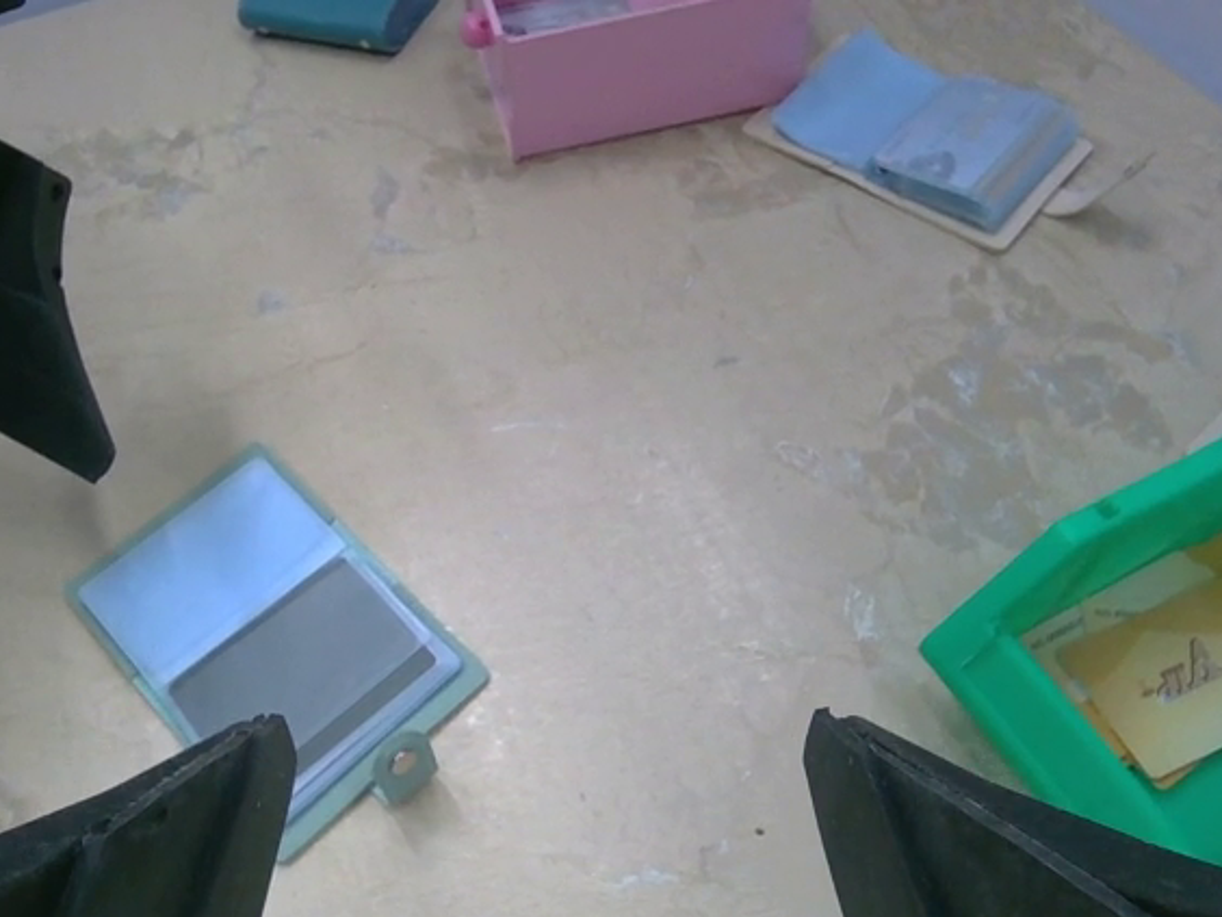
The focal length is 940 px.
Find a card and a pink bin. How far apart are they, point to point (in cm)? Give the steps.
Card: pixel (1199, 670), depth ≈ 34.4 cm
Pink bin: pixel (677, 63), depth ≈ 49.7 cm
Offset across the image ≈ 34.7 cm
Depth offset = 49.7 - 34.4 = 15.3 cm
Straight-line distance = sqrt(offset across the image^2 + depth offset^2) = sqrt(34.7^2 + 15.3^2) = 37.9 cm
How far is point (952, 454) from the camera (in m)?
0.412
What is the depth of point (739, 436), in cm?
42.3
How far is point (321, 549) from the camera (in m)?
0.398
